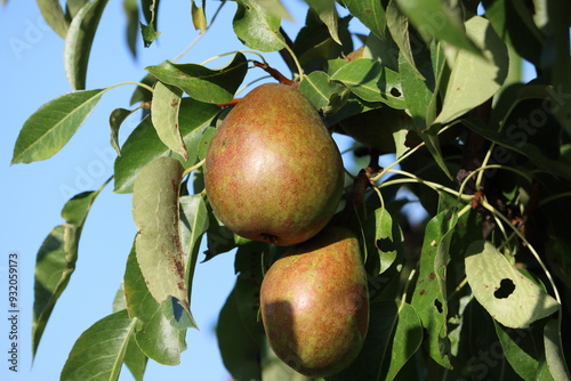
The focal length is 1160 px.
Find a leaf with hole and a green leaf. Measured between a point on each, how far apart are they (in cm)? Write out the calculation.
Leaf with hole: pixel (505, 288), depth ≈ 59.8 cm
Green leaf: pixel (57, 261), depth ≈ 71.1 cm
Difference across the image ≈ 25.2 cm
Depth difference = 71.1 - 59.8 = 11.3 cm
Distance = √(difference across the image² + depth difference²) = √(25.2² + 11.3²) = 27.6 cm
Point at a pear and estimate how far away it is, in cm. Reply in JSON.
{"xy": [273, 168], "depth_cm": 54.0}
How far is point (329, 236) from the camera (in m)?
0.583
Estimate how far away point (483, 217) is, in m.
0.641
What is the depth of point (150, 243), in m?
0.559
